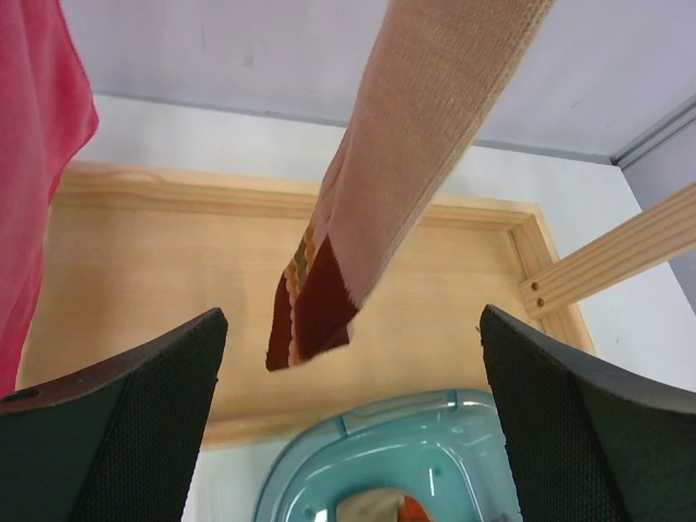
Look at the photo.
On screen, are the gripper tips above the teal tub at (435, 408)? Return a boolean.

True.

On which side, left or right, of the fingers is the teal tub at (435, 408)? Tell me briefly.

Right!

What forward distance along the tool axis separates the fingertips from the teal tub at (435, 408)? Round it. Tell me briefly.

The teal tub at (435, 408): 5 centimetres.

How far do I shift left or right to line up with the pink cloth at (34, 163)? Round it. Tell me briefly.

It's 18 centimetres left.

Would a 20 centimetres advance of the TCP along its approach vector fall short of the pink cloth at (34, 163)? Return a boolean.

False

